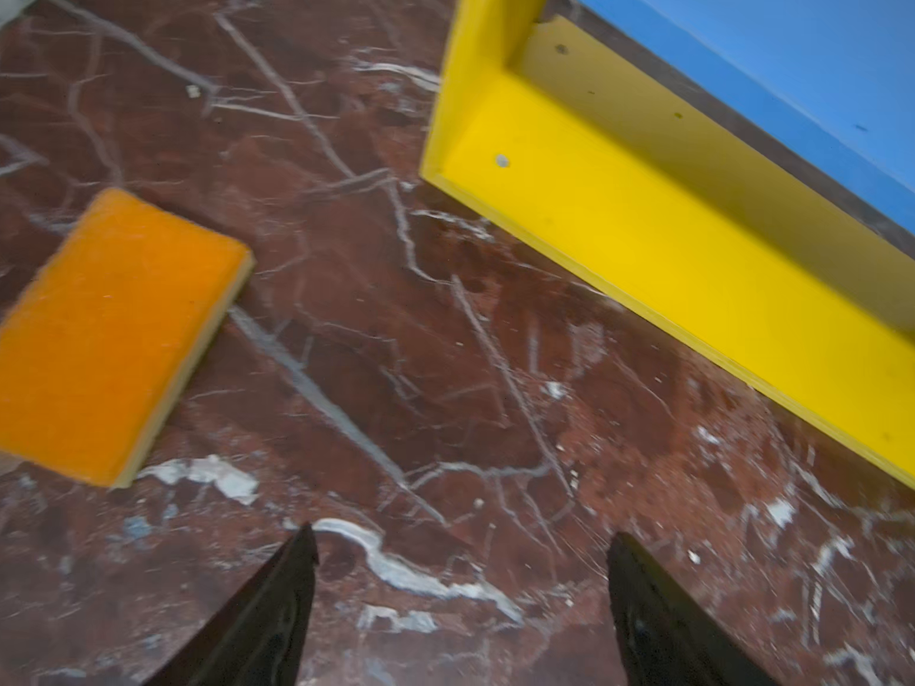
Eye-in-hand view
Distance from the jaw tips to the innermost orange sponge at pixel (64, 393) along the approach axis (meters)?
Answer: 0.077m from the fingertips.
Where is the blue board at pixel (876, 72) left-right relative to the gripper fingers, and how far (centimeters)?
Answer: Close to 18.2cm to the right.
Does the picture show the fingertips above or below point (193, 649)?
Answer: The fingertips appear above point (193, 649) in the picture.
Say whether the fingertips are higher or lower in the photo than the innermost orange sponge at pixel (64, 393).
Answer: The fingertips are lower in the photo.
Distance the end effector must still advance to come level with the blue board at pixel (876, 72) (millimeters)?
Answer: Approx. 136mm.
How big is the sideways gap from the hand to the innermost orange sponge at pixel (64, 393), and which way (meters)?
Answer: Probably 0.163m to the left.
